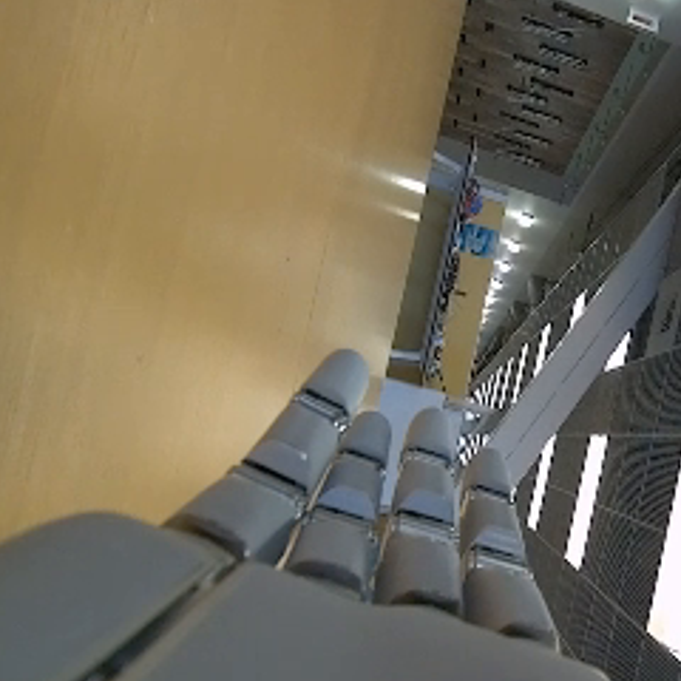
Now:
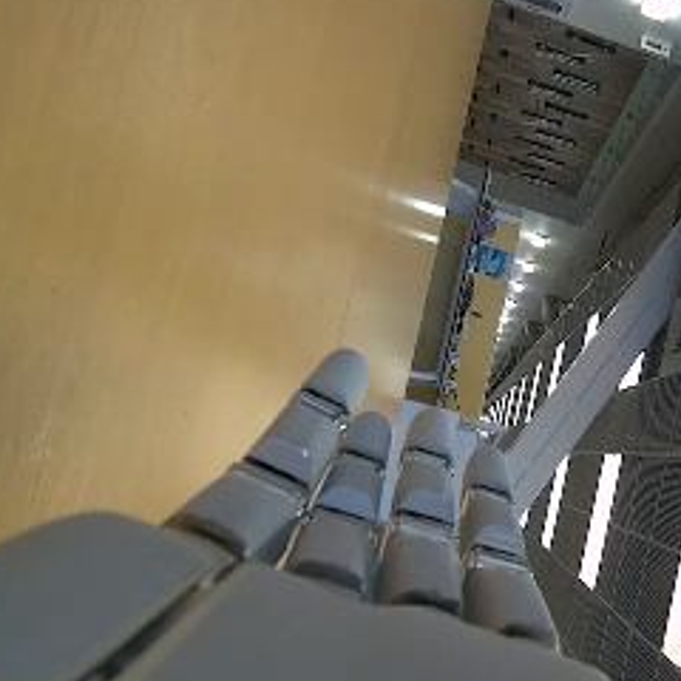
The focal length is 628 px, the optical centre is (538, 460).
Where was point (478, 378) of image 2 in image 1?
[463, 359]
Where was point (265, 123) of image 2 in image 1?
[222, 54]
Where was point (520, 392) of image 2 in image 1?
[506, 374]
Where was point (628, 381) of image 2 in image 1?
[614, 362]
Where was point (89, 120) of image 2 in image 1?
[7, 14]
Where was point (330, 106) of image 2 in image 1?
[297, 47]
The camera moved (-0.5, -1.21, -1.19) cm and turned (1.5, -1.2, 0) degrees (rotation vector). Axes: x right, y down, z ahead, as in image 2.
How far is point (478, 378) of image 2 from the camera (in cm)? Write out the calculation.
In image 1: (463, 359)
Lens distortion: small, but non-square pixels can throw off triangulation
Depth ≈ 551.8 cm
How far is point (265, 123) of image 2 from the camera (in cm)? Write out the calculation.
In image 1: (222, 54)
Lens distortion: small, but non-square pixels can throw off triangulation
Depth ≈ 30.4 cm
